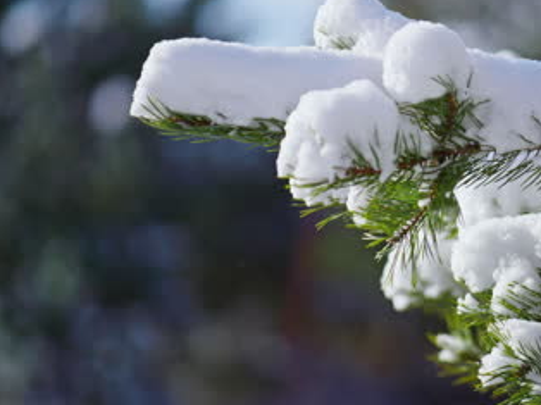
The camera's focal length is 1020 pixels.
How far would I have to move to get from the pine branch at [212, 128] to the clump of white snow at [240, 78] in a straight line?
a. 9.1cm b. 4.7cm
b. 4.7cm
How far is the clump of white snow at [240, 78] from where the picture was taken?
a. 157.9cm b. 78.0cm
b. 78.0cm
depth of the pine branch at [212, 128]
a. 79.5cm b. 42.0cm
a. 79.5cm
